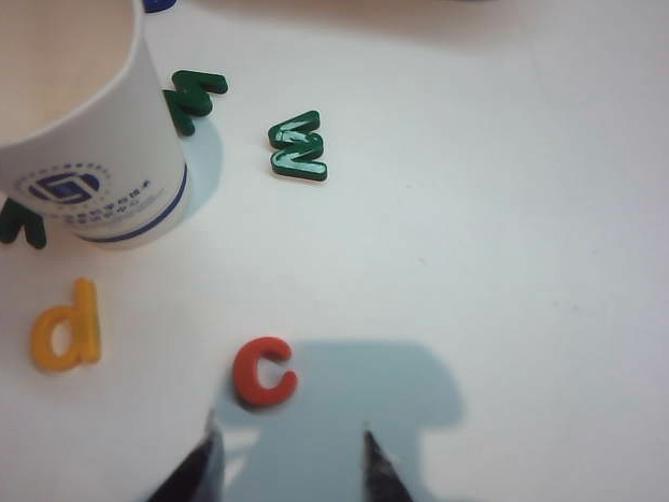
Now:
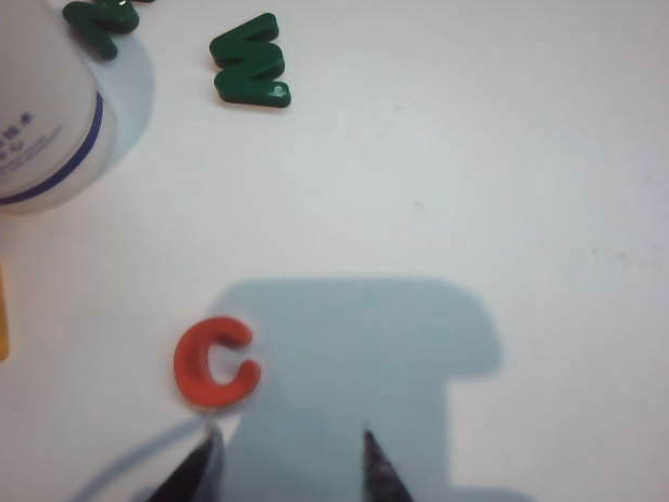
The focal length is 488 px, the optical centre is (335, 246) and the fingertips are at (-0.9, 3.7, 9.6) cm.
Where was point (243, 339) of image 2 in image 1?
[286, 355]
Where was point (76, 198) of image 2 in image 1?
[160, 239]
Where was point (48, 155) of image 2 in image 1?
[151, 208]
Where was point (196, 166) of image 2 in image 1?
[252, 221]
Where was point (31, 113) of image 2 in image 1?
[149, 180]
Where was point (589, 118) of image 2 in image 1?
[554, 198]
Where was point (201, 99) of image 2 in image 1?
[258, 171]
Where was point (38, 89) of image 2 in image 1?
[156, 164]
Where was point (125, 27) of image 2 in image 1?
[202, 112]
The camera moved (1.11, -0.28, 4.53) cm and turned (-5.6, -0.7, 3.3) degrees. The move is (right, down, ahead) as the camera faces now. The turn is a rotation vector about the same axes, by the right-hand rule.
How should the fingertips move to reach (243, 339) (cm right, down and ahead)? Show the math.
Same point in image 1: (286, 355)
Lens distortion: small
Without the rotation = (286, 355) rotated by (5.6, 0.7, -3.3) degrees = (298, 308)
Shift in x = 298 − 243 = 55 px
Pixels from centre = 298 − 335 = -37 px
Depth = (focal length × move right − pixels from centre × move ahead) / shift = (488 × 1.11 − (-37) × 4.53) / 55 = (541.68 − (-167.61)) / 55 = 709.29 / 55 = 12.9 cm
Right of the camera = (x − centre x) × depth / focal length = (243 − 335) × 12.9 / 488 = -2.4 cm
Down from the camera = (y − centre y) × depth / focal length = (339 − 246) × 12.9 / 488 = 2.5 cm
From the fingertips = (right, down, depth) − fingertips = (-2.4, 2.5, 12.9) − (-0.9, 3.7, 9.6) = (-1.5, -1.2, 3.3) cm
Would the fingertips close on that exact spot? no
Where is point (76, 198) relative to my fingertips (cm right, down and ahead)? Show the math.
Same point in image 1: (160, 239)
Lens distortion: small
Without the rotation = (160, 239) rotated by (5.6, 0.7, -3.3) degrees = (164, 201)
Shift in x = 164 − 76 = 88 px
Pixels from centre = 164 − 335 = -171 px
Depth = (focal length × move right − pixels from centre × move ahead) / shift = (488 × 1.11 − (-171) × 4.53) / 88 = (541.68 − (-774.63)) / 88 = 1316.31 / 88 = 15.0 cm
Right of the camera = (x − centre x) × depth / focal length = (76 − 335) × 15.0 / 488 = -8.0 cm
Down from the camera = (y − centre y) × depth / focal length = (198 − 246) × 15.0 / 488 = -1.5 cm
From the fingertips = (right, down, depth) − fingertips = (-8.0, -1.5, 15.0) − (-0.9, 3.7, 9.6) = (-7.1, -5.2, 5.4) cm
Would the fingertips close on that exact spot? no
